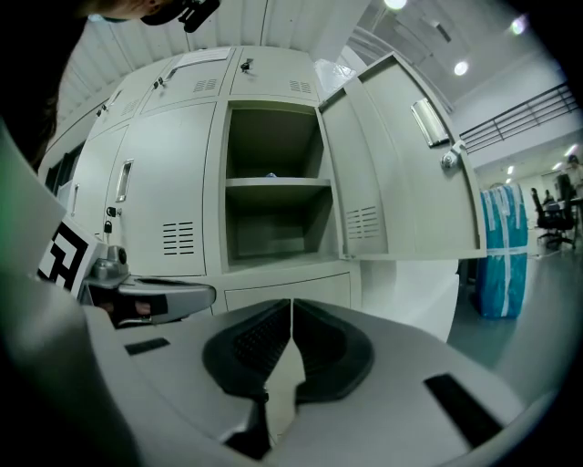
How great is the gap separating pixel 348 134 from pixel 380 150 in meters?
0.098

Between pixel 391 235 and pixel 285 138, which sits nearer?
pixel 391 235

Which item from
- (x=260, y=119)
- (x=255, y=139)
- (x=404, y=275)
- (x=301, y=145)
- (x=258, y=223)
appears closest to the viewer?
(x=404, y=275)

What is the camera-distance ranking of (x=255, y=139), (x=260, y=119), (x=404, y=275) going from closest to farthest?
(x=404, y=275), (x=260, y=119), (x=255, y=139)

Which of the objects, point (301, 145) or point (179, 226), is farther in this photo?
point (301, 145)

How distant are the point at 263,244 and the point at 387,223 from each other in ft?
1.781

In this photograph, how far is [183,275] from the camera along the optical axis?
0.699ft

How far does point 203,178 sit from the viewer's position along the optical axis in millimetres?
237

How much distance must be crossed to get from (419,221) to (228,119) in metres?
0.460

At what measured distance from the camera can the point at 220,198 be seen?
0.252 metres

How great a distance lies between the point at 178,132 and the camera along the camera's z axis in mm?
226

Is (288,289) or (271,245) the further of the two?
(271,245)

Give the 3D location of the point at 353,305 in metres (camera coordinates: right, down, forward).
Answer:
(0.145, 0.172, 0.283)

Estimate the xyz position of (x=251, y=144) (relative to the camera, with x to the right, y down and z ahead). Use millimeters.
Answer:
(-156, -341, 478)

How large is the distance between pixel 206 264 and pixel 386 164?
0.373 metres

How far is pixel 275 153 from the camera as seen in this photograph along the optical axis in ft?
1.845

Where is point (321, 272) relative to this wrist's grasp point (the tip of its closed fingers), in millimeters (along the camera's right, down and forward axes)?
(67, 31, 166)

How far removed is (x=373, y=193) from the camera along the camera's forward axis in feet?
0.773

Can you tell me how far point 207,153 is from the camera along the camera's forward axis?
240 millimetres

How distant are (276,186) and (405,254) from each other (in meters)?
0.308

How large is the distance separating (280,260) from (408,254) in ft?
1.017

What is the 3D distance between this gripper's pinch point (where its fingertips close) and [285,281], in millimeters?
154

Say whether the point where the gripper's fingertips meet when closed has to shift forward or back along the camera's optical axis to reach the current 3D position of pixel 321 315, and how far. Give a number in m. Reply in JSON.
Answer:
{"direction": "back", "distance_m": 0.029}

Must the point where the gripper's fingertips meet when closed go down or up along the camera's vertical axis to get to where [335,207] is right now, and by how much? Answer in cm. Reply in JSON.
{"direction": "up", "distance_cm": 10.6}

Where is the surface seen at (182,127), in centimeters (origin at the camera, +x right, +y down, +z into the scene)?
(-25.9, -24.8, 22.8)

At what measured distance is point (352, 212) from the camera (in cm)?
28.0

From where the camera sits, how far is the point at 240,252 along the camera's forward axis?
0.627m
